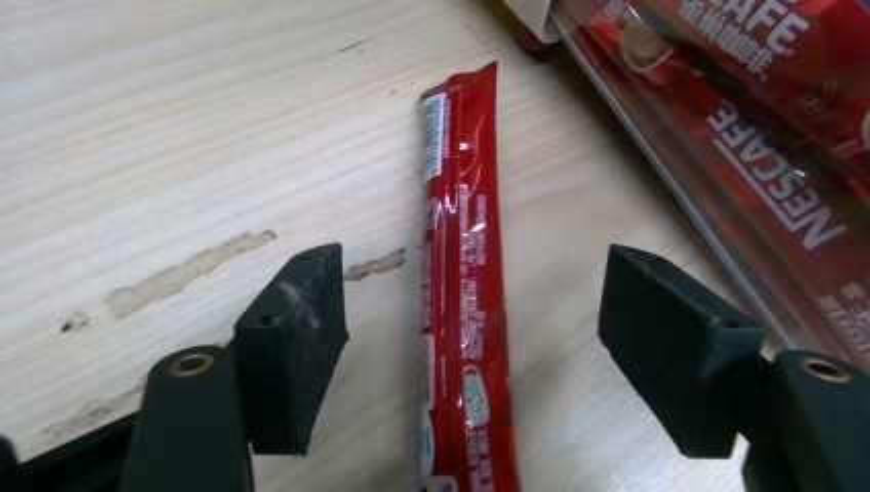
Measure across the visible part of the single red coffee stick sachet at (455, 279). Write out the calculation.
True size ≈ 2.0 cm
Edge pixels: (424, 281), (504, 276)
Apparent size = √((504 − 424)² + (281 − 276)²) = 80 px
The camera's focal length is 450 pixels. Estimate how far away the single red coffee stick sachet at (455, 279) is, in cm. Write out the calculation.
Distance = focal length × true size ÷ apparent size = 450 × 2.0 ÷ 80 = 11.2 cm
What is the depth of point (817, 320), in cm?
10.6
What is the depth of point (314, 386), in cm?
7.7
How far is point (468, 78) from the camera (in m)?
0.14
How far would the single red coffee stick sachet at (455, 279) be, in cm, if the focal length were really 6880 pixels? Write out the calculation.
Distance = focal length × true size ÷ apparent size = 6880 × 2.0 ÷ 80 = 172.0 cm
